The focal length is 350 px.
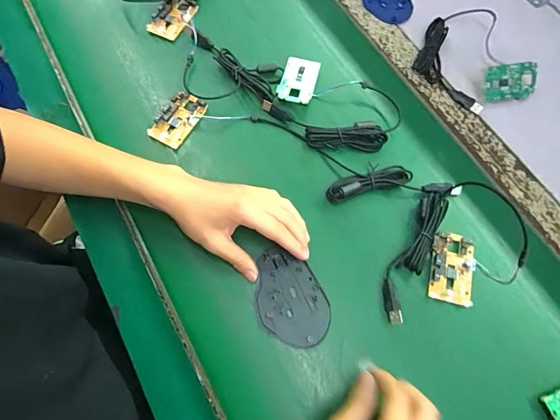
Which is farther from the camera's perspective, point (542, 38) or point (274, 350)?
point (542, 38)

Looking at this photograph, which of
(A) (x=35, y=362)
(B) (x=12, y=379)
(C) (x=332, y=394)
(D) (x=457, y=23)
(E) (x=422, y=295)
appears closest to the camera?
(B) (x=12, y=379)

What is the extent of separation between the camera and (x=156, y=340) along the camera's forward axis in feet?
1.20

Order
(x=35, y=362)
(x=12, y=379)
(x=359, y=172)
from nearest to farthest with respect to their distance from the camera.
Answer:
1. (x=12, y=379)
2. (x=35, y=362)
3. (x=359, y=172)

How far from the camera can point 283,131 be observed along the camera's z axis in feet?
1.52

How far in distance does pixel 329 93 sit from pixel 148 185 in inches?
10.67

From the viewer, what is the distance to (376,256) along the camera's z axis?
40.6 centimetres

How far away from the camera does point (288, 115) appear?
46.3cm

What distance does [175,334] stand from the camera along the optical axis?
1.221 ft

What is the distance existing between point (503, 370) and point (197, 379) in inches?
12.59

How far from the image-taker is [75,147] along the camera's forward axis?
37.0cm

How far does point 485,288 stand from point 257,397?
10.85 inches

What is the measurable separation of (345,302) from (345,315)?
1.4 cm

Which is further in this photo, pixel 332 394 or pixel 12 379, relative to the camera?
pixel 332 394

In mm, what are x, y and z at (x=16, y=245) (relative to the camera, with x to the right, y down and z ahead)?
(-257, 34, 343)

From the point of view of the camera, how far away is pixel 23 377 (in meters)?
0.27

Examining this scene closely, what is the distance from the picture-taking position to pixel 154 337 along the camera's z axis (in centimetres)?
36.7

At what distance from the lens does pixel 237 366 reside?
0.37m

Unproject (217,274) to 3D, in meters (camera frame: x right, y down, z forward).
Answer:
(-0.071, 0.073, 0.396)

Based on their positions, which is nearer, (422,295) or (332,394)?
(332,394)

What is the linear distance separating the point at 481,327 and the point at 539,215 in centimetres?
16.2

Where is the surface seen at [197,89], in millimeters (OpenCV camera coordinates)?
(-115, -168, 491)

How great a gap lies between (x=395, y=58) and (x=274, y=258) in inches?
13.44
